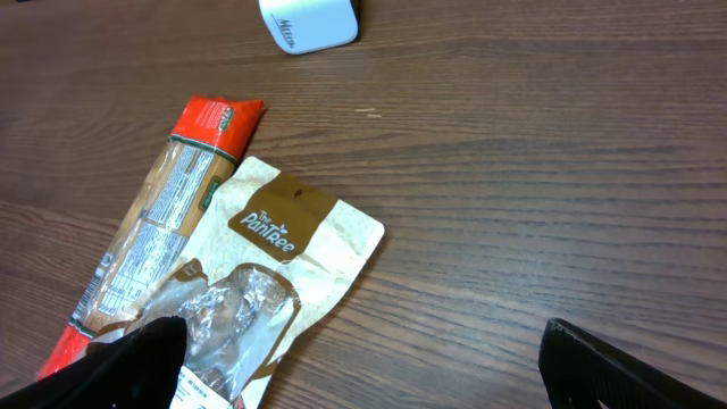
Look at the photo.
Between the spot at (73, 178) and the spot at (344, 266), what's closest to the camera?
=> The spot at (344, 266)
Could you check if the spot at (423, 337) is closer to the camera than 11 centimetres? Return a boolean.
=> False
Give the depth of the spot at (264, 110) relative to the camera. (in centimeters) A rough figure will do.
=> 38 centimetres
Measure the straight-line distance from the spot at (73, 178) to the spot at (423, 337). (in centimeters) A rough figure will do.
=> 45 centimetres
how far is the spot at (264, 110) from the spot at (610, 144) in real life
(in centimeters) A rough figure will do.
=> 31 centimetres
Compute the depth of the spot at (607, 164) in camera coordinates. (in centimeters) A rough figure will do.
=> 25 centimetres
What's the 3D distance the spot at (499, 368) to the spot at (607, 164) (centimeters)? A rough figure will do.
=> 16 centimetres
Guess how far the spot at (610, 144) is from the lens. (in centimeters) A rough figure will do.
=> 26 centimetres
